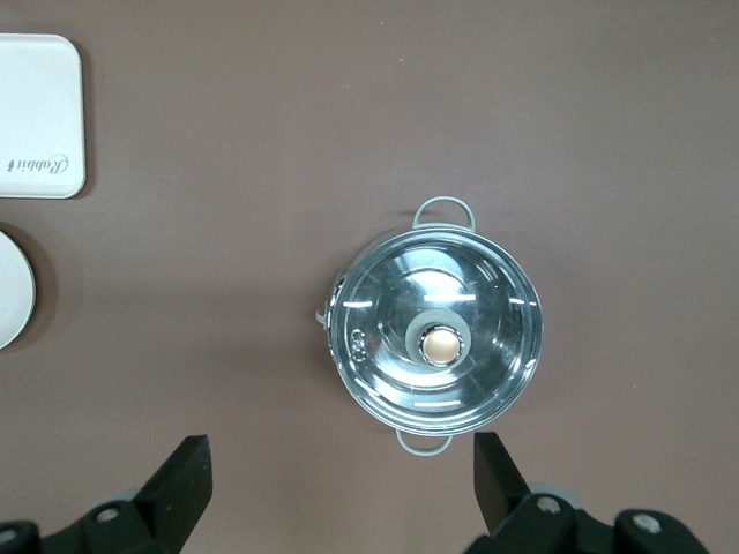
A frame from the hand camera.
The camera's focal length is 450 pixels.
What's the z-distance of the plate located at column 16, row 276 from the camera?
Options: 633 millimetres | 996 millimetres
633 millimetres

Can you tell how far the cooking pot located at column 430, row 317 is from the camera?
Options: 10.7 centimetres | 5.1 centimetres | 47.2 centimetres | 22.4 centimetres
47.2 centimetres

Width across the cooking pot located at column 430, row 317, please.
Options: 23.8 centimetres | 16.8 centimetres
23.8 centimetres

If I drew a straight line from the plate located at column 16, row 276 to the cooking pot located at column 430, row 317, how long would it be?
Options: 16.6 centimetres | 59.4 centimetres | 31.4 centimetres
59.4 centimetres

